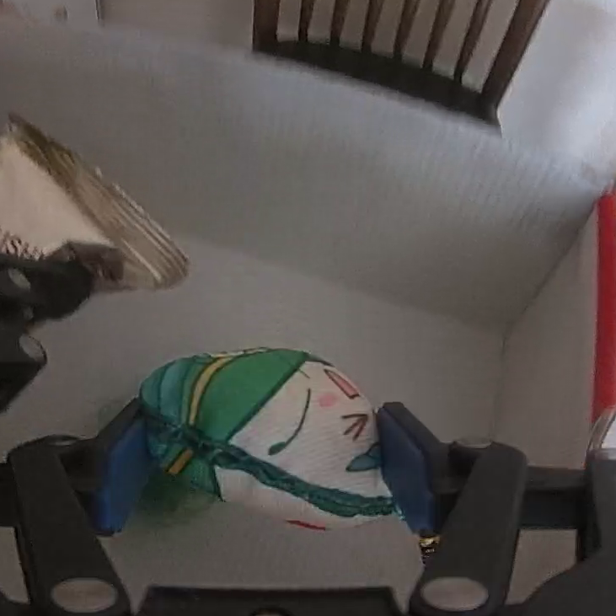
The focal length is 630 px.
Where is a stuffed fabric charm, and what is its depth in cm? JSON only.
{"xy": [268, 429], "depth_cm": 12.7}
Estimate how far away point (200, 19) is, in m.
1.117
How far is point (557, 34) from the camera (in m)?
0.942
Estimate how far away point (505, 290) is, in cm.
27.0
